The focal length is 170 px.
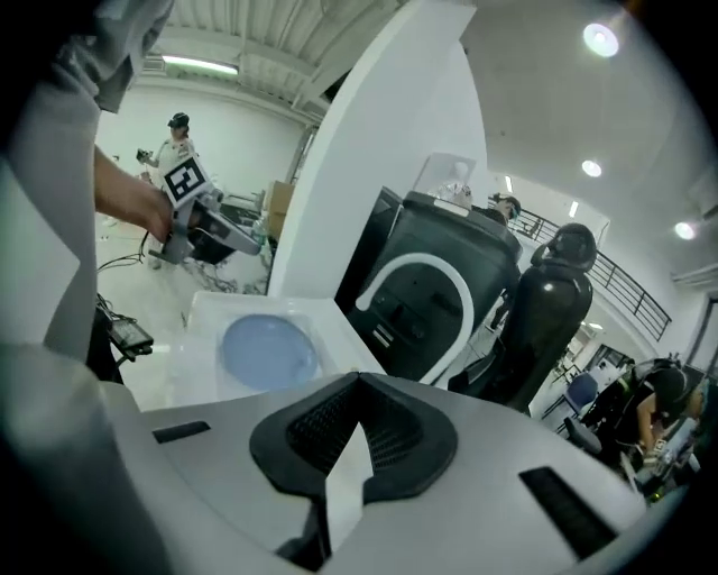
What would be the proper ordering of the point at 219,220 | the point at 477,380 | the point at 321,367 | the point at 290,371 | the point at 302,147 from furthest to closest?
the point at 302,147 > the point at 477,380 > the point at 321,367 > the point at 290,371 > the point at 219,220

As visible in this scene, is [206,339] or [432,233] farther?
[432,233]

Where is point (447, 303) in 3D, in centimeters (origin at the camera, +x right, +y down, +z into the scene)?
(32.3, 4.6, 58.1)

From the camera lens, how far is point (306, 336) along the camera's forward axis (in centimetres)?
53.4

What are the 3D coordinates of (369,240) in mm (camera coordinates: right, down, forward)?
(64, -302, 993)

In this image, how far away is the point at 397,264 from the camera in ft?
1.03

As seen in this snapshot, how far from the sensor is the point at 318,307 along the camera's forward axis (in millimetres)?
620

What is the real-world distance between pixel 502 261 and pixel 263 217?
3.377 feet

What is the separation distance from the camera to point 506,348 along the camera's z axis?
0.50 m

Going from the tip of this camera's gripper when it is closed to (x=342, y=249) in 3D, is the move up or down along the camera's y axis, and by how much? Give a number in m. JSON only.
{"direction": "up", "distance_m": 0.213}

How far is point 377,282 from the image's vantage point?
1.146 ft

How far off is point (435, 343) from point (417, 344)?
0.07 metres

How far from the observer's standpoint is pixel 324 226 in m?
0.55

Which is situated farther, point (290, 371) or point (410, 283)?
point (410, 283)

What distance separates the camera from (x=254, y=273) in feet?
2.62

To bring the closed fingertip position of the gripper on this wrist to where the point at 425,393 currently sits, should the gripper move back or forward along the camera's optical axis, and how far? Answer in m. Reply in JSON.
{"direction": "back", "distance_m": 0.033}

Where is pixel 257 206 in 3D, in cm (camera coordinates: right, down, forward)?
(-122.9, -103.1, 175.1)

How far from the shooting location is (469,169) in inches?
54.72

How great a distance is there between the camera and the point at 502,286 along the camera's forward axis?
0.51 metres

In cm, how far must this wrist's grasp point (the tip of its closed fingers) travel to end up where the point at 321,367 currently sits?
42.1

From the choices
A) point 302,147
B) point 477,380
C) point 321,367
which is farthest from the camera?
point 302,147

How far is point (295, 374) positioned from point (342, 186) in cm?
57.5

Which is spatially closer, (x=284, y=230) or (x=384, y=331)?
(x=284, y=230)

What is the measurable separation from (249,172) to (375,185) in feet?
8.08

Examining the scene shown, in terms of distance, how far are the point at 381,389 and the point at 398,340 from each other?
669 mm

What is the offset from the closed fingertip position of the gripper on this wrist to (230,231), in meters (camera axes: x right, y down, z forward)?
(-0.192, -0.145, 0.111)

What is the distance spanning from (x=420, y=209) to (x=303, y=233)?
476 millimetres
